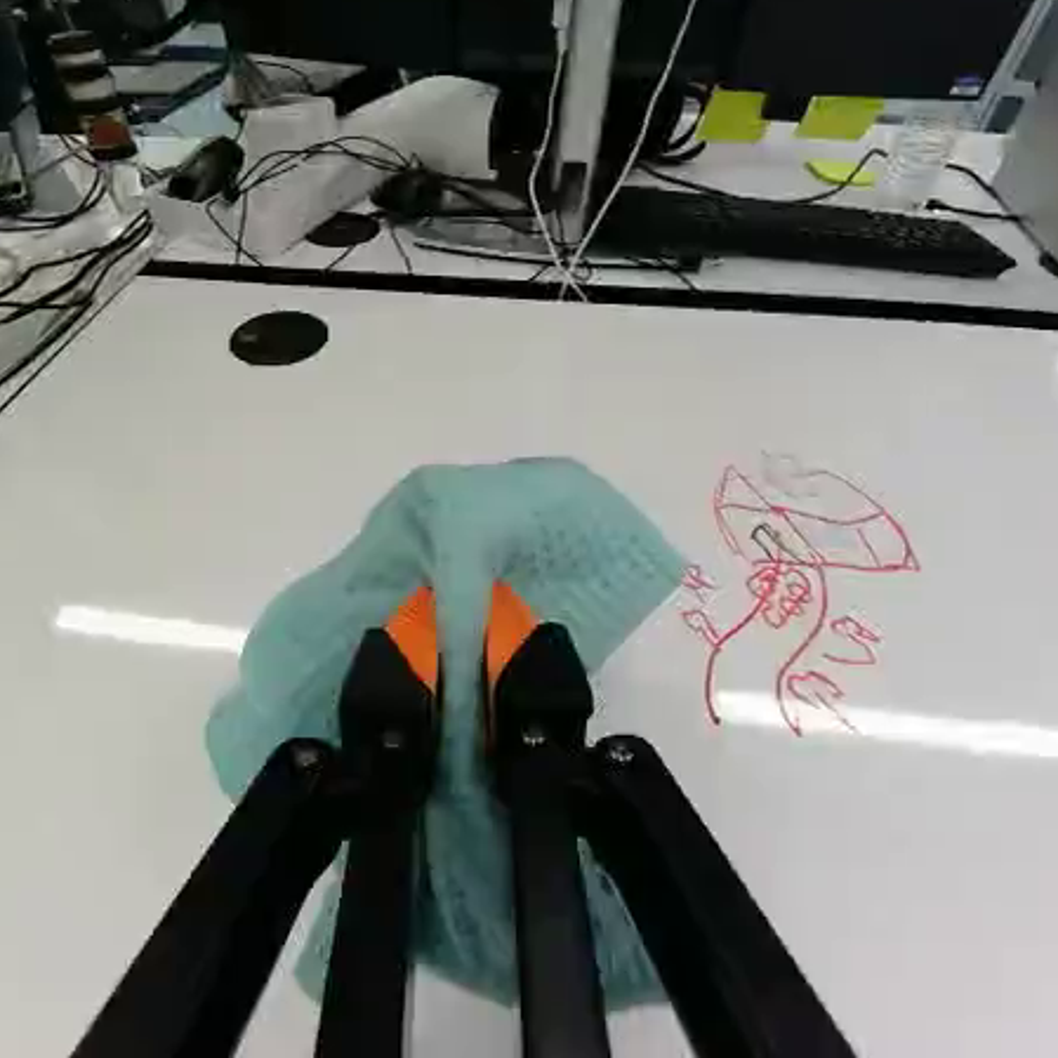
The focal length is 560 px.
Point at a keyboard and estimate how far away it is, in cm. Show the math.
Location: (653, 222)
Opposite edges: (606, 218), (1007, 255)
Size in pixels = √((1007 − 606)² + (255 − 218)²) = 403 px
Real size ≈ 41.3 cm
Depth = focal length × real size ÷ size in pixels = 560 × 41.3 ÷ 403 = 57.4 cm
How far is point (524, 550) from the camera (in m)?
0.199
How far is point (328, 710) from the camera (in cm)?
16.9
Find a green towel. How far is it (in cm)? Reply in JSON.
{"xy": [543, 526], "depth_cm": 20.2}
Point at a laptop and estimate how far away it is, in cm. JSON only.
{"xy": [1056, 184], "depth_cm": 59.9}
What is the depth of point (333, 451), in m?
0.408
